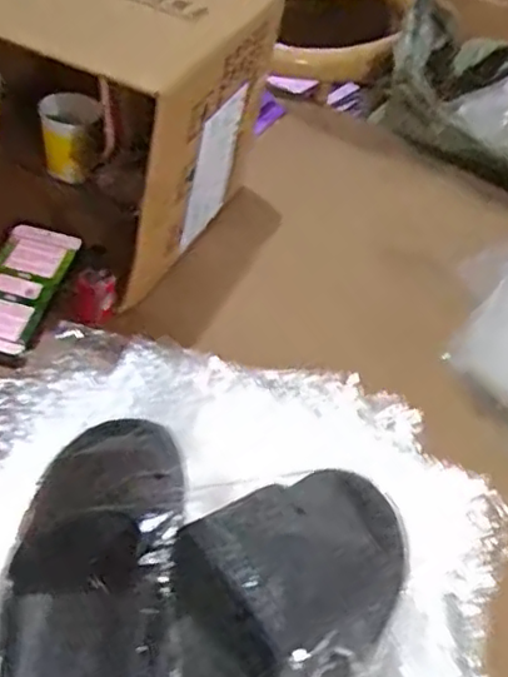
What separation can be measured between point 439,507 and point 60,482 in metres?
0.295

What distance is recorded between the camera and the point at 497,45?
1367 millimetres

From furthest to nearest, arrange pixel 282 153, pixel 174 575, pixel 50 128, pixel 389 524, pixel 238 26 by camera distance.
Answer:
pixel 282 153
pixel 50 128
pixel 238 26
pixel 389 524
pixel 174 575

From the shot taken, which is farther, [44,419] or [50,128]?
[50,128]

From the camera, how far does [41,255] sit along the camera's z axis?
716 millimetres

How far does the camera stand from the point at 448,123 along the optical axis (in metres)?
1.046

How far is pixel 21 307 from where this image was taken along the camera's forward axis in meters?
0.672

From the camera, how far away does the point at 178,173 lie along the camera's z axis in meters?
0.649

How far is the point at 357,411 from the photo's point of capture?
0.658 meters

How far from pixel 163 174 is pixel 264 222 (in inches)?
10.27

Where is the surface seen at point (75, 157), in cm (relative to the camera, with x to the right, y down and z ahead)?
(-20.0, -20.3, 81.0)

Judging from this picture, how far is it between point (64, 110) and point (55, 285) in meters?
0.234

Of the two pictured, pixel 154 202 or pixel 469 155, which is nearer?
pixel 154 202

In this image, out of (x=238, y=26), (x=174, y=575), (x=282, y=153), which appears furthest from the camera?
(x=282, y=153)

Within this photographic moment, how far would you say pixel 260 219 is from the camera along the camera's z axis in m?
0.862

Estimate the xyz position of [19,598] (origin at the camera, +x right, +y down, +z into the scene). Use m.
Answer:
(-0.146, 0.162, 0.459)

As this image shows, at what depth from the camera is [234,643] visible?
1.352 ft

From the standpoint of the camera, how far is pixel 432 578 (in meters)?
0.561

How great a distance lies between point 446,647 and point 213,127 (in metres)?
0.478

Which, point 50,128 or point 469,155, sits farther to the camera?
point 469,155

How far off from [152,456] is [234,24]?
42.0 centimetres

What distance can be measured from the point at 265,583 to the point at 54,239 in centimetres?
43.2

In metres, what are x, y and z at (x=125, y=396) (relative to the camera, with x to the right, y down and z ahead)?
(-0.105, 0.047, 0.601)
